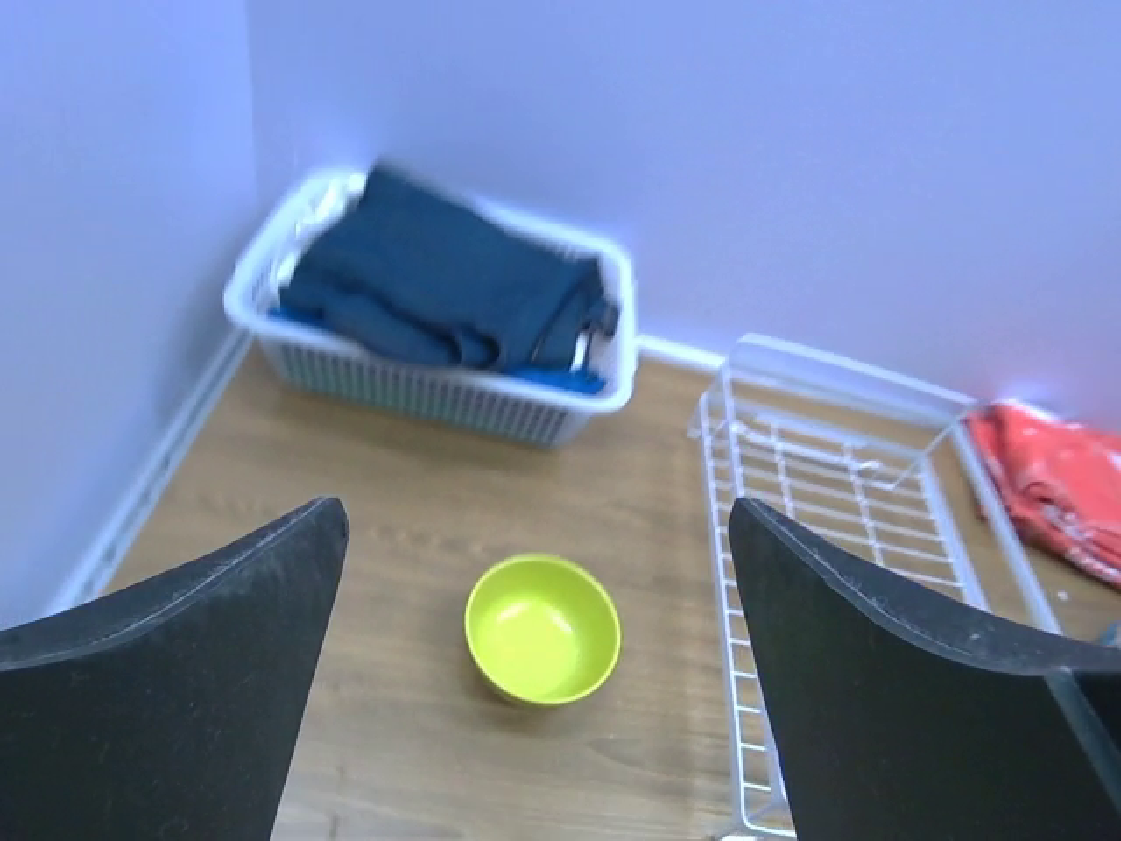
> If the photo were rotated 360 degrees, which side would the rack seen at <866, 489> end up on, right or left?
Right
> Scanning sideways across the image, starting from which edge, right or left, would the rack seen at <866, 489> turn up sooner?
Right
